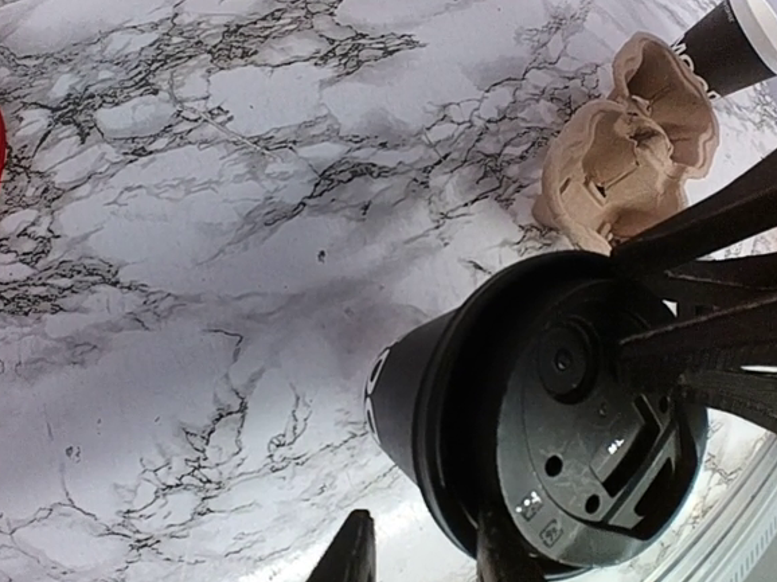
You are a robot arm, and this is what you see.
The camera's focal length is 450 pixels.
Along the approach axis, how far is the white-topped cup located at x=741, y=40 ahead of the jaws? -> approximately 25.8 centimetres
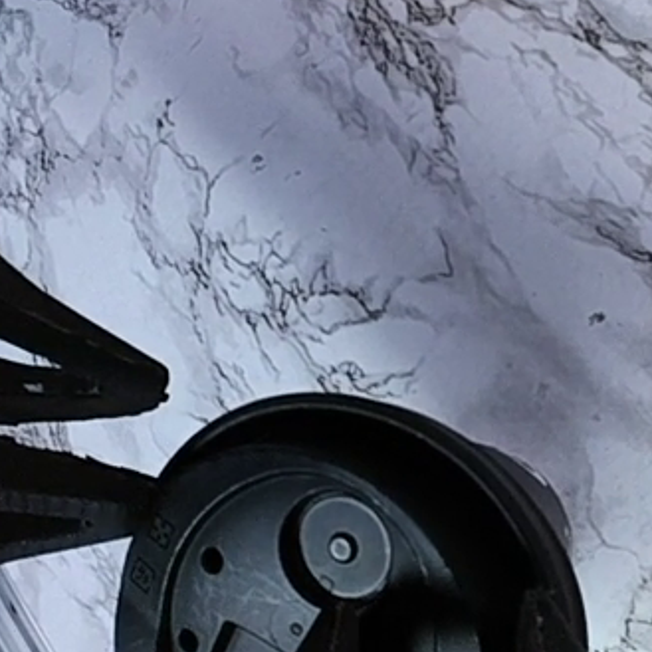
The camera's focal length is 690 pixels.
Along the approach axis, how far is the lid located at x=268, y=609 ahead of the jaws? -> approximately 0.6 centimetres
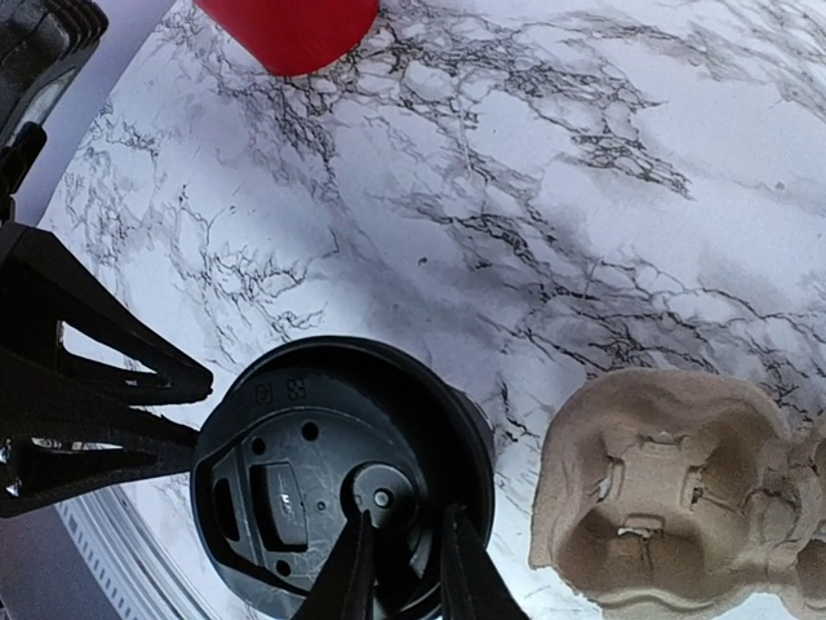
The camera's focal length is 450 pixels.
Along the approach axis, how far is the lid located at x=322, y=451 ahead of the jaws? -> approximately 1.4 centimetres
